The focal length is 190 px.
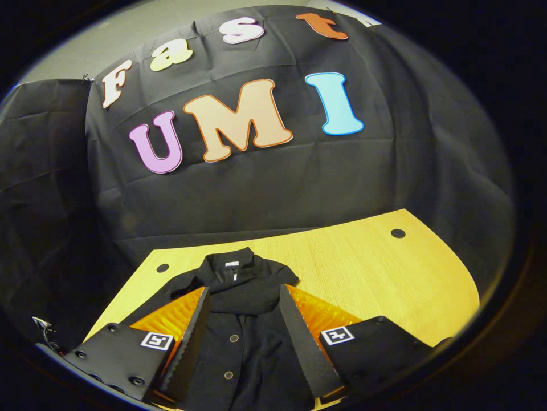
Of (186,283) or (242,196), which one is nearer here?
(186,283)

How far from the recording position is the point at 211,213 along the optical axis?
751mm

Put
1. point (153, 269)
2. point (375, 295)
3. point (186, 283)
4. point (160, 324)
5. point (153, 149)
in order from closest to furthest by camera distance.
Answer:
point (160, 324), point (375, 295), point (186, 283), point (153, 269), point (153, 149)

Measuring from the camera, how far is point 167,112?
0.595m

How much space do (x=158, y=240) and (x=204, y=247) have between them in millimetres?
366

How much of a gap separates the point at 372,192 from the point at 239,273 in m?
0.595

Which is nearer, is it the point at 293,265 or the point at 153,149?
the point at 293,265

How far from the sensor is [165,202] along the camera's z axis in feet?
2.429

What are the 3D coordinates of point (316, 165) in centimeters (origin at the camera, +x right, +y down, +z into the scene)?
(16.0, -16.4, 66.3)

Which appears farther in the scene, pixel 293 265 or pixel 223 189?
pixel 223 189

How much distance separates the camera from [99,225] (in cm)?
70.8

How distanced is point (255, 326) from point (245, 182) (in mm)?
552

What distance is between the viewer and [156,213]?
0.759m

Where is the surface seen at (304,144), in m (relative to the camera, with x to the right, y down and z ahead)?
(0.118, -0.248, 0.639)

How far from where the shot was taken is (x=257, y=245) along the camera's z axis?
0.611 m

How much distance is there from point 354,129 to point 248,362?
80.9 centimetres

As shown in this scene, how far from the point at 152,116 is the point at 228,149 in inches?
15.58

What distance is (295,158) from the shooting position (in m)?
0.659

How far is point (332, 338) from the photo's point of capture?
0.063 metres

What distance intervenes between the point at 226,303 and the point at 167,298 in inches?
7.63

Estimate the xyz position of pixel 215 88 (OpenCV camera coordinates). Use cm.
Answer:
(-18.7, -51.2, 56.4)

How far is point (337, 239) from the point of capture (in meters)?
0.573

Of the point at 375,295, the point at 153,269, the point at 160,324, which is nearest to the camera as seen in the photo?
the point at 160,324
